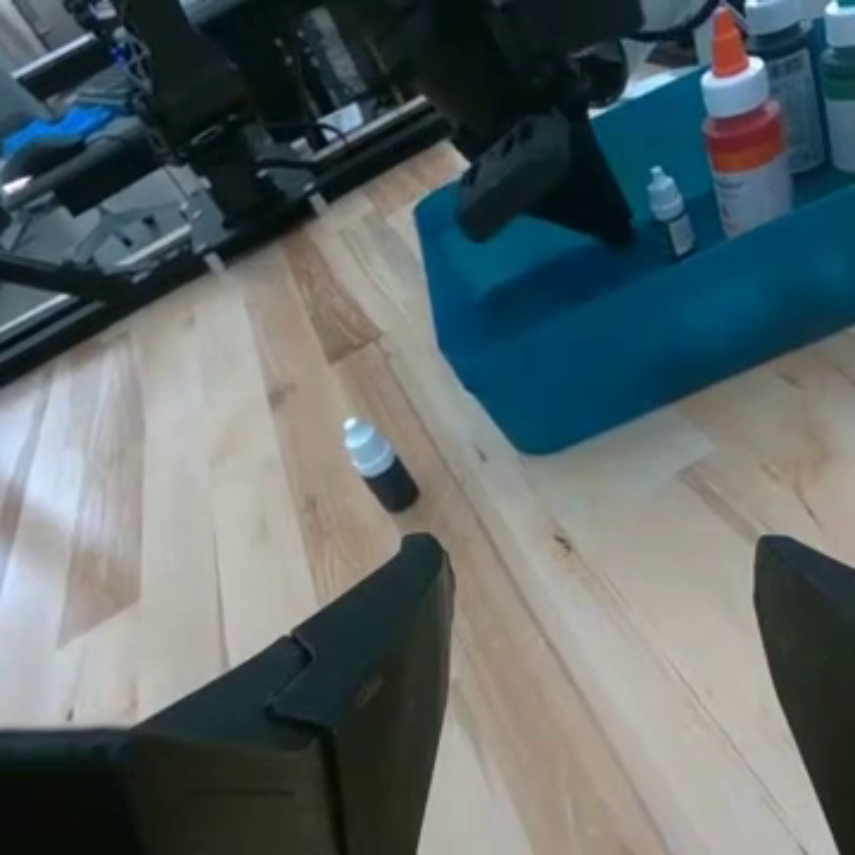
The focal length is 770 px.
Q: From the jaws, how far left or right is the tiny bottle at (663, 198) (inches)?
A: Something like 2 in right.
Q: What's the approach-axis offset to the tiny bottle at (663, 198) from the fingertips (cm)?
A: Looks like 33 cm.
